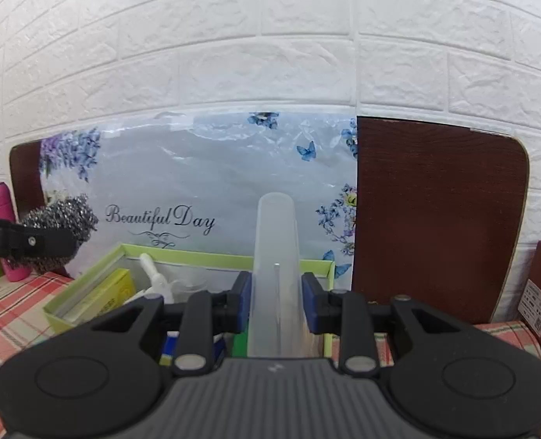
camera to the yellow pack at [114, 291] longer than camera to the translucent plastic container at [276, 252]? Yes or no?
Yes
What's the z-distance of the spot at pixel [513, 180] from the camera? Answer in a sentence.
The spot at pixel [513, 180] appears at a camera distance of 23.4 centimetres.
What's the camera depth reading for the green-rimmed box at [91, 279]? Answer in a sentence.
The green-rimmed box at [91, 279] lies at roughly 29.0 centimetres from the camera.
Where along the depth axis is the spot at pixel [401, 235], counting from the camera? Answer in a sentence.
In this image, the depth of the spot at pixel [401, 235] is roughly 28.3 centimetres.
